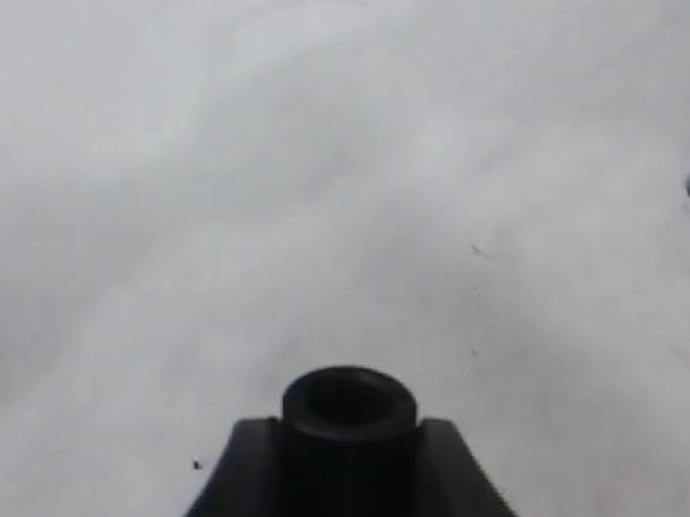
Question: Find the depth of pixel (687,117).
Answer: Approximately 28.1 cm.

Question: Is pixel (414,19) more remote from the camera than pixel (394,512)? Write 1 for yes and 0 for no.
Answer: 1

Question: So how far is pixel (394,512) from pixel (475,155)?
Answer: Approximately 21.4 cm.

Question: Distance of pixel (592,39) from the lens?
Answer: Approximately 31.4 cm.

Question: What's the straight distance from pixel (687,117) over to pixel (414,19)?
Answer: Approximately 12.6 cm.

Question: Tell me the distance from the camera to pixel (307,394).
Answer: Approximately 12.1 cm.

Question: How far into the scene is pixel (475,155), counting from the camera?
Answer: Approximately 30.7 cm.

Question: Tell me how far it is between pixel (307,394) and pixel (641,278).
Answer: Approximately 16.9 cm.

